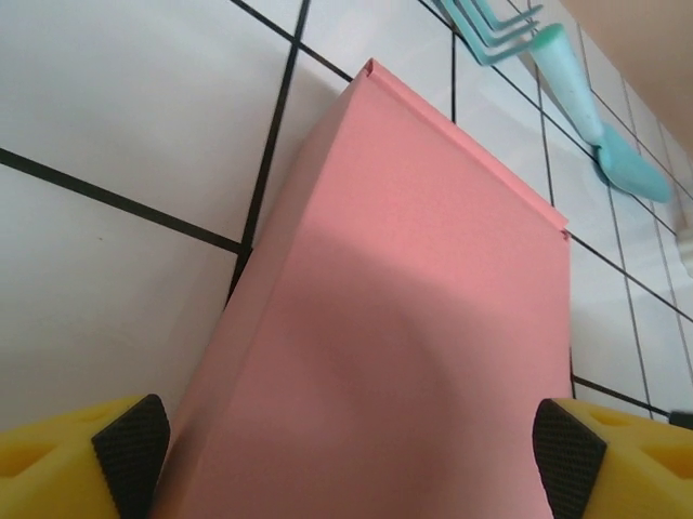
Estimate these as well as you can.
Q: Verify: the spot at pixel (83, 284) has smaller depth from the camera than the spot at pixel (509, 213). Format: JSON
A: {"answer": true}
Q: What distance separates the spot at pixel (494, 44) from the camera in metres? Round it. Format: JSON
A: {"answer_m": 0.30}
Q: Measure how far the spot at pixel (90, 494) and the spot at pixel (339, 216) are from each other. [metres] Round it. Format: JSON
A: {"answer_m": 0.08}
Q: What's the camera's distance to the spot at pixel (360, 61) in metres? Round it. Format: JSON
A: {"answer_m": 0.20}
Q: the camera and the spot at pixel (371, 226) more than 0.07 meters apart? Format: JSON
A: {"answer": true}
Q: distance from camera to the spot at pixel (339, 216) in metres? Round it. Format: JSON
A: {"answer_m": 0.12}
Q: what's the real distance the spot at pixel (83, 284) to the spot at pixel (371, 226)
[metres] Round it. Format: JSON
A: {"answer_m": 0.08}
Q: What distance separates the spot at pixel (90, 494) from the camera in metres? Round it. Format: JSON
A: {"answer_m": 0.07}
